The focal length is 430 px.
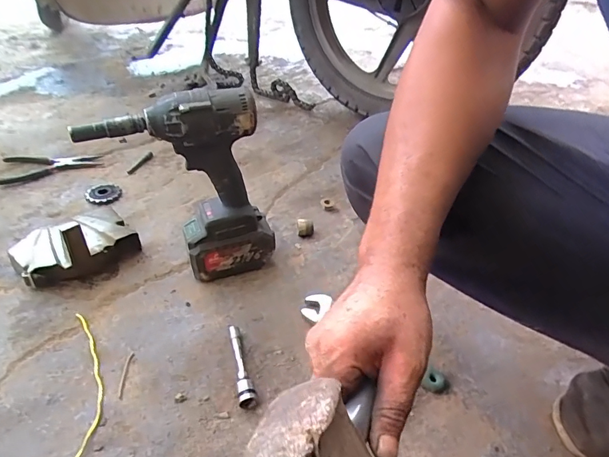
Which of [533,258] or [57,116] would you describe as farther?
[57,116]

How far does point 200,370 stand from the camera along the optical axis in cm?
51.5

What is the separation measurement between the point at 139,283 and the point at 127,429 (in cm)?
22.2

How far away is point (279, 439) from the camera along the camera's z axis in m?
0.229

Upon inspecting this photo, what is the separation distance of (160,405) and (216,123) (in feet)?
1.064

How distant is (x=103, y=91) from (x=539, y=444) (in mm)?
1306

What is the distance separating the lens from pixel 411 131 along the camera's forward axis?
36.3 cm

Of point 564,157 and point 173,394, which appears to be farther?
point 173,394

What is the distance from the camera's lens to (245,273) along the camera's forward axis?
0.641 metres

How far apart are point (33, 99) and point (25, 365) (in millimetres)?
891

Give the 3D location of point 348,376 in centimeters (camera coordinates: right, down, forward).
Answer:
(2.9, 9.6, 28.0)

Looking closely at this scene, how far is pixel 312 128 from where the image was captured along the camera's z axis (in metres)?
1.053

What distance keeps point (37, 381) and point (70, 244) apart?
182 millimetres

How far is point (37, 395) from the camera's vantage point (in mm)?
485

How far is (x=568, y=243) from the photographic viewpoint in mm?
404

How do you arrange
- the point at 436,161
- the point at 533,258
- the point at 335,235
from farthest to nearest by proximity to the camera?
the point at 335,235 > the point at 533,258 > the point at 436,161

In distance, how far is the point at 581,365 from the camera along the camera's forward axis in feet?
1.779

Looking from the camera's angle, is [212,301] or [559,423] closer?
[559,423]

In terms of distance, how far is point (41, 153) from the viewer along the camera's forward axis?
92.0cm

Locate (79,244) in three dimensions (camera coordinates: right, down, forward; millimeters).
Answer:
(-314, 23, 605)

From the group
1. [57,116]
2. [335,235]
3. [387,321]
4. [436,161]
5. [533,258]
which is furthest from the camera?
[57,116]

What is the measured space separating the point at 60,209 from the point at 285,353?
507 millimetres

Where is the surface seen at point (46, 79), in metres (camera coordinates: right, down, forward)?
(-0.749, -0.434, 1.257)
